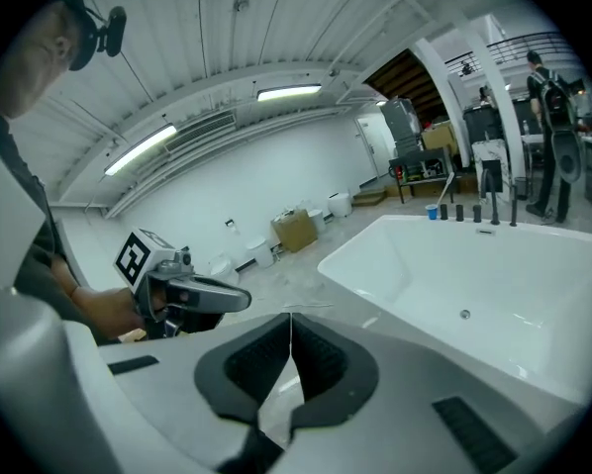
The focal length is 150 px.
[request] Distance between the spot at (406, 243) and the spot at (365, 212) please
1) 2.26 m
2) 5.48 m
3) 3.52 m
4) 1.45 m
[reply] 1
[request] Is the spot at (261, 273) nearer to the point the photo was taken from than the spot at (406, 243)?
1) Yes
2) No
[reply] 2
[request] Please verify whether the lens is less than 7 m from the spot at (359, 150).
1) Yes
2) No
[reply] 1
[request] I'm wondering how far the spot at (261, 273) is from the spot at (387, 222).
1) 2.16 m
2) 0.46 m
3) 4.71 m
4) 1.00 m
[reply] 1
[request] closest to cam between the spot at (171, 213) and the spot at (387, 222)?
1) the spot at (387, 222)
2) the spot at (171, 213)
[reply] 1
[request] Camera distance of the spot at (365, 212)?
1) 3.00 m
2) 4.97 m
3) 1.09 m
4) 1.81 m
[reply] 1
[request] If I'm looking through this camera, how far away is the spot at (184, 208)?
1) 0.95 m
2) 2.64 m
3) 1.59 m
[reply] 2
